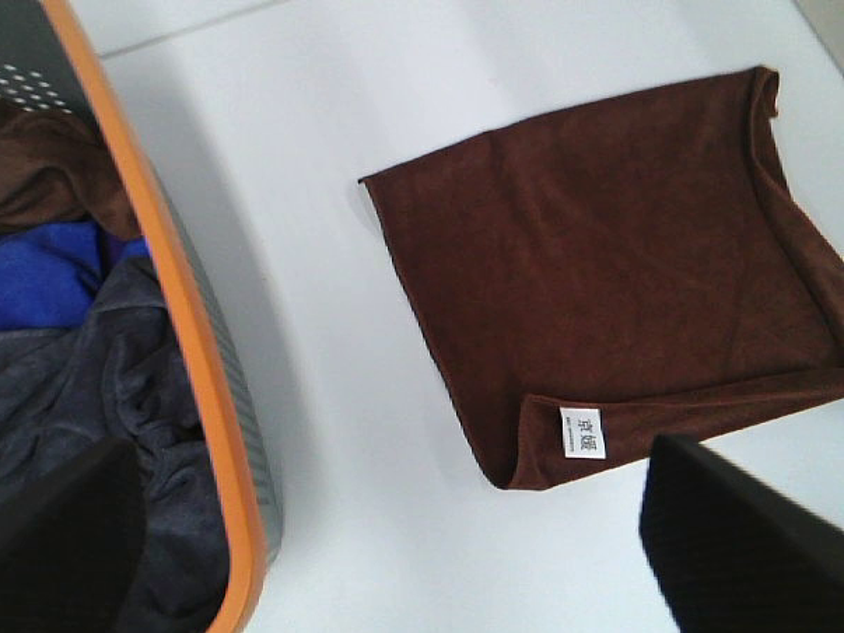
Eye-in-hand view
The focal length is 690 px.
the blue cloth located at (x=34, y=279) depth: 0.422 m
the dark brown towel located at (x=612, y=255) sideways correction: 0.166 m right
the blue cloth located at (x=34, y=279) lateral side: Left
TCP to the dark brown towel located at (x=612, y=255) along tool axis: 0.383 m
